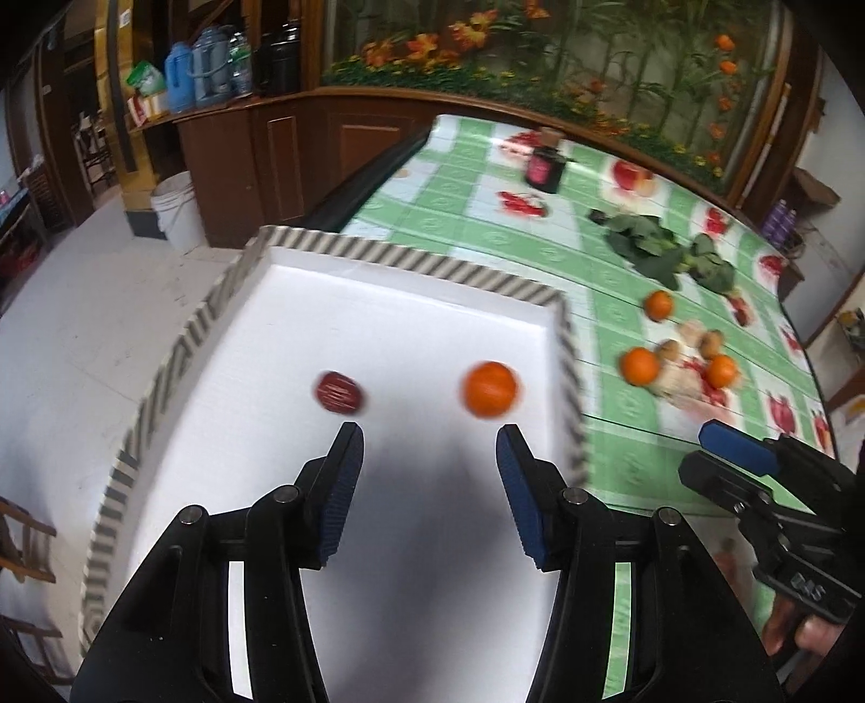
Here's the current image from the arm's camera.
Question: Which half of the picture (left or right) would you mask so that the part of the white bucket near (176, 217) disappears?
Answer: Left

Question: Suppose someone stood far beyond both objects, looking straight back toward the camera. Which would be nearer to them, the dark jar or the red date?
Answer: The dark jar

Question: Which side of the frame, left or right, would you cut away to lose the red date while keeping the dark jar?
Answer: Left

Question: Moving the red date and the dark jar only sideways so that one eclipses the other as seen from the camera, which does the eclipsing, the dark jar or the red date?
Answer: The red date

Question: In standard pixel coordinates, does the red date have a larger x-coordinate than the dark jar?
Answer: No

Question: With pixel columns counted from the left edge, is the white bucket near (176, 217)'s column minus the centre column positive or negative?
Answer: Negative

